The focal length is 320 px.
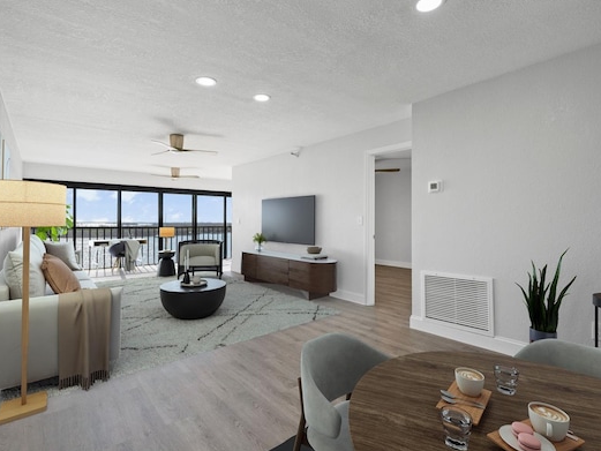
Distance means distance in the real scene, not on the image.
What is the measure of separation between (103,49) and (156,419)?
2675mm

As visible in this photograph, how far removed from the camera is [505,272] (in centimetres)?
301

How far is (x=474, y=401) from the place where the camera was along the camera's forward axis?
100cm

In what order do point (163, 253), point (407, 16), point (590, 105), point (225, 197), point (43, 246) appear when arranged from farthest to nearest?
1. point (225, 197)
2. point (163, 253)
3. point (43, 246)
4. point (590, 105)
5. point (407, 16)

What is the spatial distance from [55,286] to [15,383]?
2.46ft

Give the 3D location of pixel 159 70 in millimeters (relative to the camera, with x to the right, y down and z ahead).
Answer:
(-1251, -1370, 2734)

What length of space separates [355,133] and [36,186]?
3980 mm

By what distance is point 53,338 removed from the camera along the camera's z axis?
2206 millimetres

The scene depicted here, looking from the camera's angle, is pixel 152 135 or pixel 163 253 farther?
pixel 163 253

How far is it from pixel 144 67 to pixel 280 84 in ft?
4.02

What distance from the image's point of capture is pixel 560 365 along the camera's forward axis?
1.47 metres

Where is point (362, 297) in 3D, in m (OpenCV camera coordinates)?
(0.90, 1.04, 4.71)

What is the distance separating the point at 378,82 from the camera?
3.05 meters

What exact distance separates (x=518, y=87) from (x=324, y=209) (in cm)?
303

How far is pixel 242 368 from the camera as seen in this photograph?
2634 mm

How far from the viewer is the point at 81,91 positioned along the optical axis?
315 cm

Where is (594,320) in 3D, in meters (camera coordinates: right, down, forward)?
(2.17, 0.70, 2.45)

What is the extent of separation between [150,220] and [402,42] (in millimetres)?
8142

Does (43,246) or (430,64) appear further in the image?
(43,246)

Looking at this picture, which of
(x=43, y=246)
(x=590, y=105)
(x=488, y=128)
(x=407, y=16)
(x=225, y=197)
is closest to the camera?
(x=407, y=16)

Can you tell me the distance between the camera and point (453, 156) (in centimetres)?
331

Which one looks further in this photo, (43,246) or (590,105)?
(43,246)

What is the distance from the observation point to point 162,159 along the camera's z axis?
663cm
